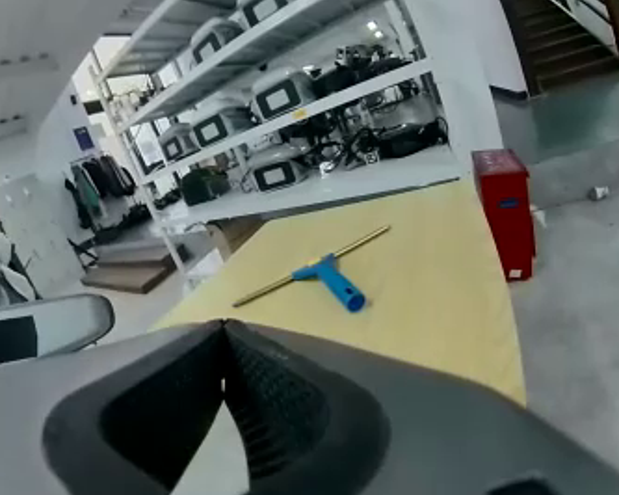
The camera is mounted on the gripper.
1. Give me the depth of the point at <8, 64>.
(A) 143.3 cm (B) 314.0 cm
A
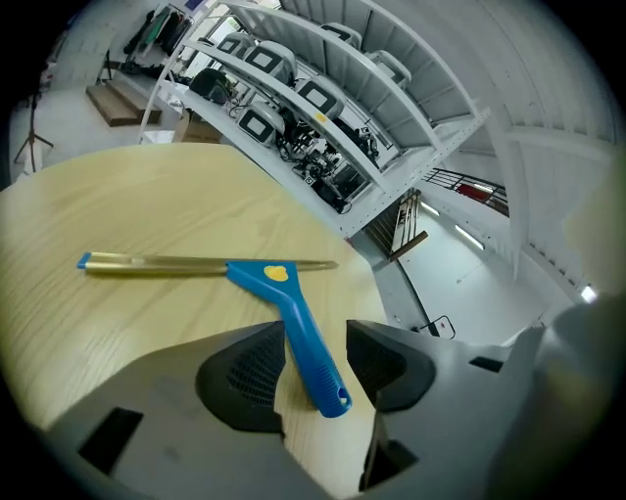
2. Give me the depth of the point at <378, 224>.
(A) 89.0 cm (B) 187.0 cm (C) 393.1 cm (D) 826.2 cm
C
